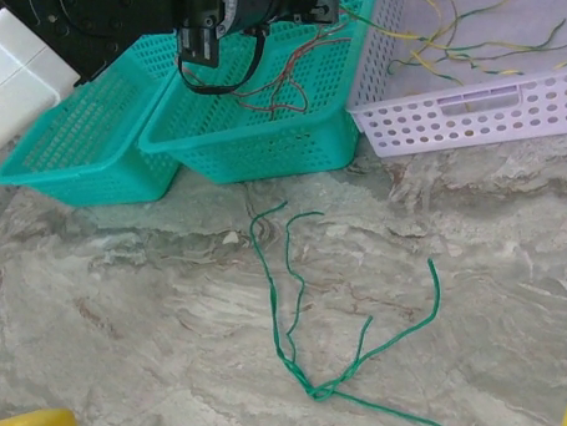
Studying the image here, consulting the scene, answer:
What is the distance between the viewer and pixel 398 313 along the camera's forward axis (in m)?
0.407

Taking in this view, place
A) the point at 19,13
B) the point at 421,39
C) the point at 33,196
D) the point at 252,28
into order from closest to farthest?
the point at 19,13, the point at 252,28, the point at 421,39, the point at 33,196

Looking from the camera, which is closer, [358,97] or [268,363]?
[268,363]

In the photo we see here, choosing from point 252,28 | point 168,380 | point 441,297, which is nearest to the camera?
point 252,28

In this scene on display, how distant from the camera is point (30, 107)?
275mm

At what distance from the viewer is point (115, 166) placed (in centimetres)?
58.7

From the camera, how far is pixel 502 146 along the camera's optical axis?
468 millimetres

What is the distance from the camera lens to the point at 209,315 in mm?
505

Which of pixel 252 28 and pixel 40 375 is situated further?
pixel 40 375

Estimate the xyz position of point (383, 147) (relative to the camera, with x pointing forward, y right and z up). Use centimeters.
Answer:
(51.4, 10.6, 6.9)

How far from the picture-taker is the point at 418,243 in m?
0.443

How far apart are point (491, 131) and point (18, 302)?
0.638 meters

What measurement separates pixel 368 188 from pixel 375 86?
4.53 inches

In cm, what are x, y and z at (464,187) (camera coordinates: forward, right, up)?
(45.9, 17.4, 2.5)

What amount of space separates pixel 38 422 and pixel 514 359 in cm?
33.9

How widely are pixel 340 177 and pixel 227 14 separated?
0.275 metres

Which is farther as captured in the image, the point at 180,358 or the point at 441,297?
the point at 180,358

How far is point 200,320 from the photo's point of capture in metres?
0.507

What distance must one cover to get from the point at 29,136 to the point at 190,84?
28.3 cm

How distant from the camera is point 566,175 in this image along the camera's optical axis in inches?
16.36

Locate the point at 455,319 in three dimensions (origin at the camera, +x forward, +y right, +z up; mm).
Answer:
(380, 139, -86)

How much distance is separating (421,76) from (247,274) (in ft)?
1.029

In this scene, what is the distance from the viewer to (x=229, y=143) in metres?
0.530
